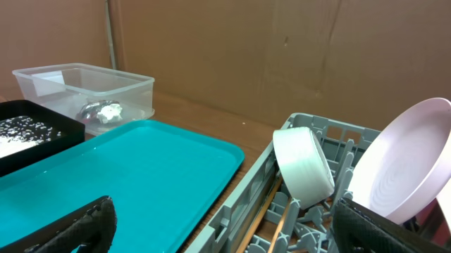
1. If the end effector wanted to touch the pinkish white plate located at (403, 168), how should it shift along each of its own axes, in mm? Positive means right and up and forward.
[+216, -90, +157]
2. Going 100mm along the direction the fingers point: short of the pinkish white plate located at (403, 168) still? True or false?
True.
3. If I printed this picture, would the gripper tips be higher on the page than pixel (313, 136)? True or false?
False.
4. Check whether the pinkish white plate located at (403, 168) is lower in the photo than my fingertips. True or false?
False.
